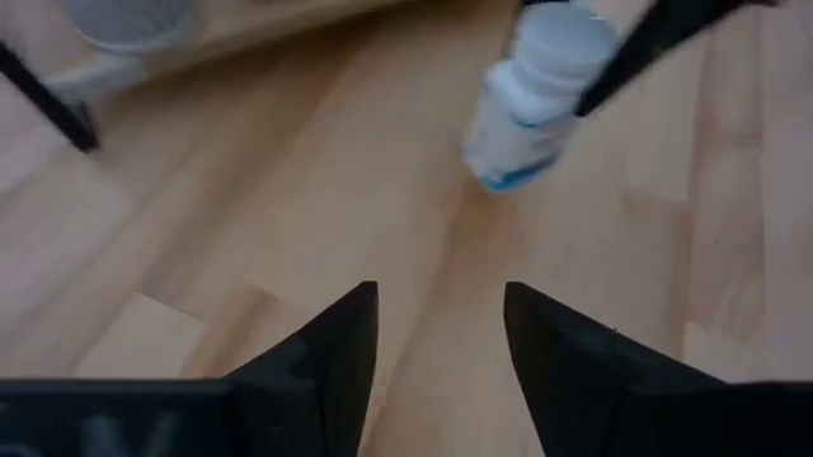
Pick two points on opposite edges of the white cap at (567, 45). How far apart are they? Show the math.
Actual size ≈ 3.8 cm
Endpoints: (517, 32), (610, 57)
Apparent size = sqrt((610 - 517)^2 + (57 - 32)^2) = 96 px
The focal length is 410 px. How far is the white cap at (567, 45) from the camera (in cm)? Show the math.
Depth = focal length * actual size / apparent size = 410 * 3.8 / 96 = 16.2 cm
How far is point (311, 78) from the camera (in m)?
0.276
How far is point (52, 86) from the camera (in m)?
0.201
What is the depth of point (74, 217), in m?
0.215
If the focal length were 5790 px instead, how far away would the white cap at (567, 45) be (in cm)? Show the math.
Depth = focal length * actual size / apparent size = 5790 * 3.8 / 96 = 229.2 cm
